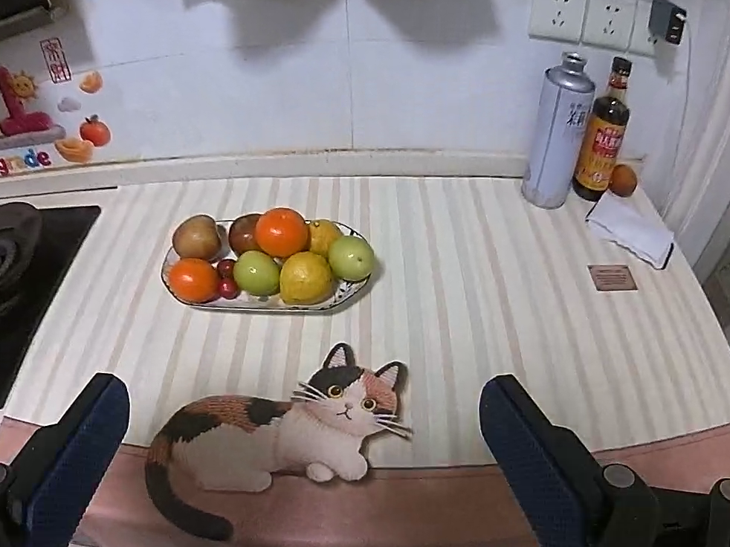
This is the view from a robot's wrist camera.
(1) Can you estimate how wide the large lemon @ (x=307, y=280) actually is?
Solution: About 6.2cm.
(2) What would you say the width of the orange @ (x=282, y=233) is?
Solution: About 6.5cm.
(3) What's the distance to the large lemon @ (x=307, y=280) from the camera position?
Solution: About 53.5cm.
